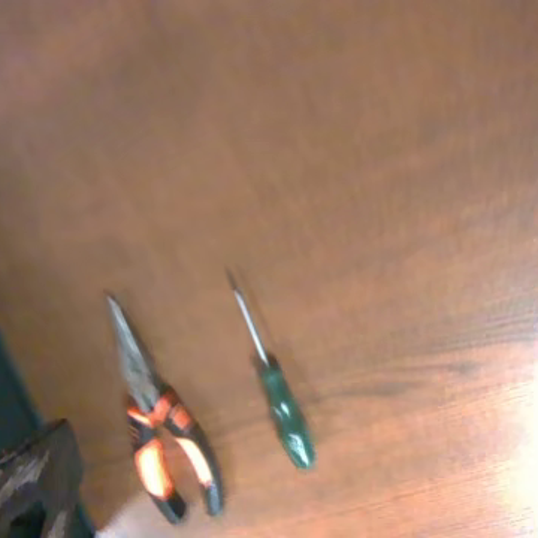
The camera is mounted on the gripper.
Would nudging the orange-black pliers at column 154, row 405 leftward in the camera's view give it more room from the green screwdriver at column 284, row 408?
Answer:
yes
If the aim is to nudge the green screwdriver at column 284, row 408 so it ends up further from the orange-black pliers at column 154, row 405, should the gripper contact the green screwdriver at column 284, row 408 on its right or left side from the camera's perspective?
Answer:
left
